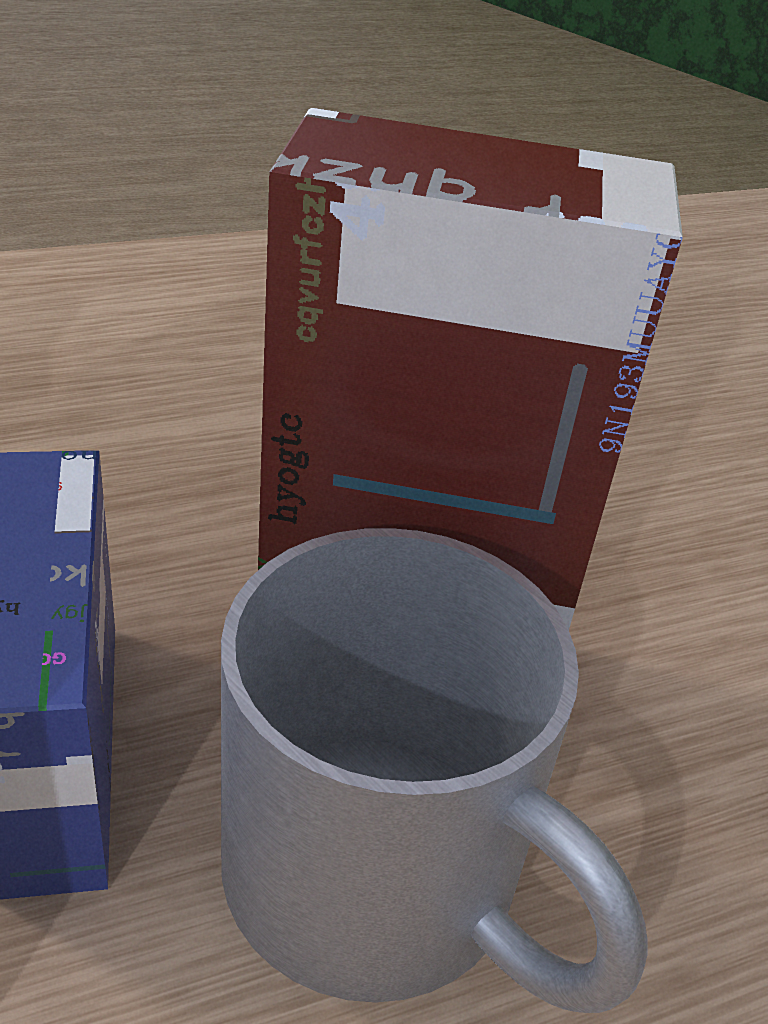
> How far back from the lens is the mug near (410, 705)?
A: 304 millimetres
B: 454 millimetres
A
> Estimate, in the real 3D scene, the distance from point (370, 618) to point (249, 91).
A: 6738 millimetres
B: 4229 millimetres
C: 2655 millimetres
C
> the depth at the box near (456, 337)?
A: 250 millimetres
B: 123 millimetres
A
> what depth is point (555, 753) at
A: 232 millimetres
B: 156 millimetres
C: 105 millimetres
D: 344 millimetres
A
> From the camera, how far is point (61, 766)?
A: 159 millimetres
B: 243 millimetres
B
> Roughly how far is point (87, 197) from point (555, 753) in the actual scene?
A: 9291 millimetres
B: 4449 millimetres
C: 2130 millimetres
C
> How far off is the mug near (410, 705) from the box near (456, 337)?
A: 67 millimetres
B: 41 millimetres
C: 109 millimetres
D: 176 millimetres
C
